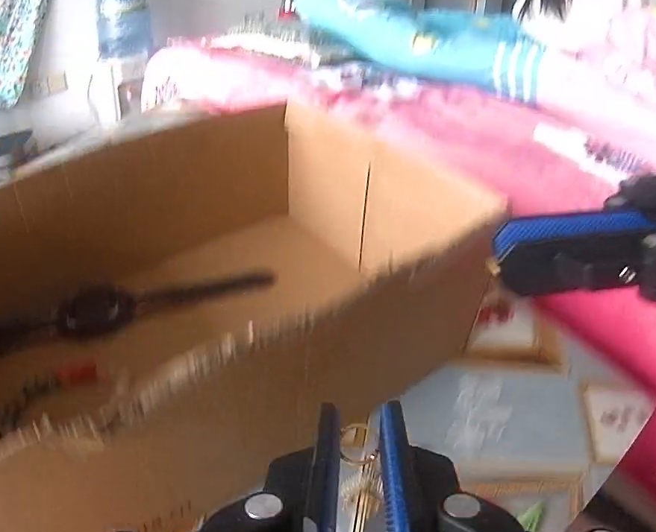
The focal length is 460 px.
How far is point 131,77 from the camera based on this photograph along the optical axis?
70.60 inches

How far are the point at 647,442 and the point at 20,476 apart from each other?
1.499 feet

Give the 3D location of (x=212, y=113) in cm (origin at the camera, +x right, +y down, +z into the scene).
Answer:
(-8.9, -11.9, 33.4)

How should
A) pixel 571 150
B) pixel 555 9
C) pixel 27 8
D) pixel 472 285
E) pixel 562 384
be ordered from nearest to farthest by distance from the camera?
1. pixel 472 285
2. pixel 562 384
3. pixel 571 150
4. pixel 555 9
5. pixel 27 8

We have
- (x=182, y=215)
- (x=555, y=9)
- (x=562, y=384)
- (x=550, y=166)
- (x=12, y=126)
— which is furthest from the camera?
(x=12, y=126)

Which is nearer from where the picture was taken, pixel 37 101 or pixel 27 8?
pixel 27 8

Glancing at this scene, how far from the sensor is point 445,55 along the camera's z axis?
0.723m

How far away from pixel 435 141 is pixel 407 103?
0.157m

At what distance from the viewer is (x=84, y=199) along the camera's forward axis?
29.8 centimetres

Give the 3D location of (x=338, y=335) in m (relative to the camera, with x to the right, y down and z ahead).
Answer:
(0.004, 0.028, 0.186)

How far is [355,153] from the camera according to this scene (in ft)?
1.055

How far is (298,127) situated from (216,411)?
26.4 cm

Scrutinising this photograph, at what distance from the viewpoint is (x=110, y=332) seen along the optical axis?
29.5cm

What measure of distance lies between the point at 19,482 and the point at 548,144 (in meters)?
0.638

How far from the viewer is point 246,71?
719 mm

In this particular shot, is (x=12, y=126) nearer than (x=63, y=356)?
No

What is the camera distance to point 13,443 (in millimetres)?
108

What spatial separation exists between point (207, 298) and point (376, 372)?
15.4 cm

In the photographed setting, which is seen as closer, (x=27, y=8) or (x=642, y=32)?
(x=642, y=32)

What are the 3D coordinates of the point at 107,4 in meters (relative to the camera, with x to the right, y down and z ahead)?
(-0.944, -1.131, 1.561)

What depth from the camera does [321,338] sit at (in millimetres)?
178

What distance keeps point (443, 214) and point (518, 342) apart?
110 millimetres

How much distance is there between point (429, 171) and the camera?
0.272m
